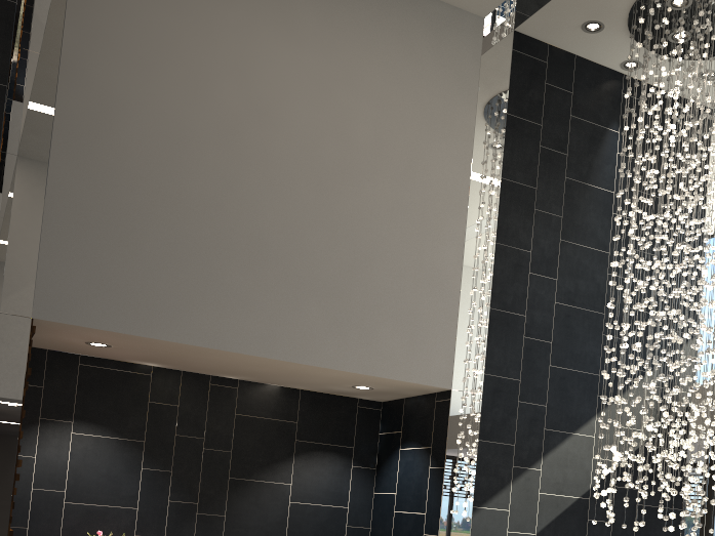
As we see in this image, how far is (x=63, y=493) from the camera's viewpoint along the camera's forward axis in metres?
6.99

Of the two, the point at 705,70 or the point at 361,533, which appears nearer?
the point at 705,70

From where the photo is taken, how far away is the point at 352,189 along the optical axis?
23.6 ft

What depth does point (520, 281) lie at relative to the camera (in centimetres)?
769

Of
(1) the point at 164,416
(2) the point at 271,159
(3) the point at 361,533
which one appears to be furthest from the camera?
(3) the point at 361,533

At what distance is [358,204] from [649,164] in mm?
3074

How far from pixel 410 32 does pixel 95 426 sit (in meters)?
4.07

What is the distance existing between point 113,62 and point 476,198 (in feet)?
9.71

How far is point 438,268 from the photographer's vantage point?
7.37 meters

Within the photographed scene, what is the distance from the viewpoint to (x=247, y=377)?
7658mm

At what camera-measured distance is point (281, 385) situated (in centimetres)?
795

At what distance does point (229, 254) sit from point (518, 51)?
127 inches

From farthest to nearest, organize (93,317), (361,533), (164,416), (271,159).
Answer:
1. (361,533)
2. (164,416)
3. (271,159)
4. (93,317)

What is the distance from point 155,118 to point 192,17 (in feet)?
2.64

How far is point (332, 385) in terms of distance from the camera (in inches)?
301

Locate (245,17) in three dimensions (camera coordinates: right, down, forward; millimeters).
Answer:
(-805, -1764, 7107)

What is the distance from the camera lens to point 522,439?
738cm

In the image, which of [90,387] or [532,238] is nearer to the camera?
[90,387]

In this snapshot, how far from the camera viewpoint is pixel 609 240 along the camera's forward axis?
819 cm

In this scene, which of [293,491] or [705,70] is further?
[293,491]

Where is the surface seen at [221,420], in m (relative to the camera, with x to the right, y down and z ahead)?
(-1.19, 1.31, 7.65)

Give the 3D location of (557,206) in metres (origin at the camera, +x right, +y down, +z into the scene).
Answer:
(1.75, -0.52, 8.01)

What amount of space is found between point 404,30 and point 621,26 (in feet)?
5.99
